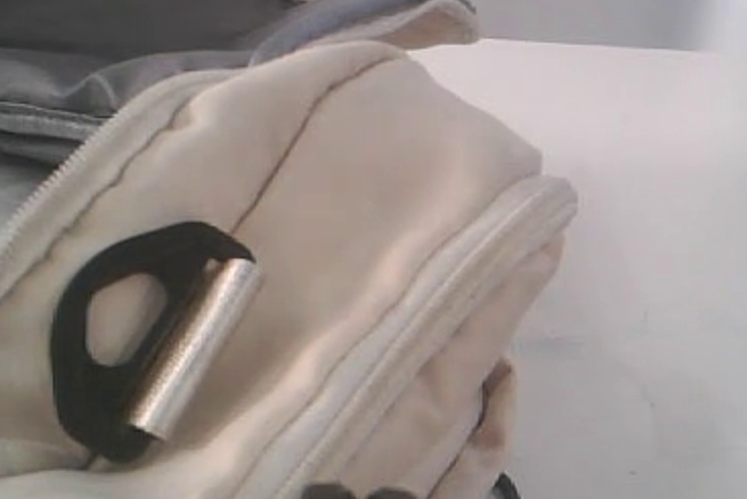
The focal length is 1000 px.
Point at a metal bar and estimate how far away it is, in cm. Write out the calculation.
Pixel: (198, 349)
Opposite edges: (145, 430), (246, 260)
Apparent size = √((246 − 145)² + (430 − 260)²) = 198 px
Physical size ≈ 3.8 cm
Distance = focal length × physical size ÷ apparent size = 1000 × 3.8 ÷ 198 = 19.2 cm
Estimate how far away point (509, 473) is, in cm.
35.6
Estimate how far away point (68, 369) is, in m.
0.184
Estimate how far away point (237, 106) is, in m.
0.219
